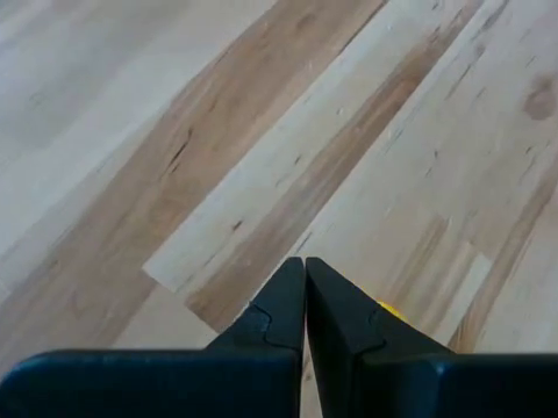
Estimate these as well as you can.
what's the real distance the spot at (374, 380) to the spot at (546, 71)
Answer in centimetres. Tell me briefly. Best guess: 26.4 centimeters.
Give me the range from the camera to the spot at (217, 161). Answer in centimetres. Answer in a sentence. It's roughly 17.3 centimeters from the lens.
The spot at (349, 74) is how far from the spot at (217, 161), in centimetres? Answer in a sentence. It comes to 8.7 centimeters.
Check whether the spot at (267, 253) lies at a greater depth than the spot at (374, 380). yep
Range to the spot at (469, 348), in centimetres? Tell me briefly. Close to 18.1 centimeters.
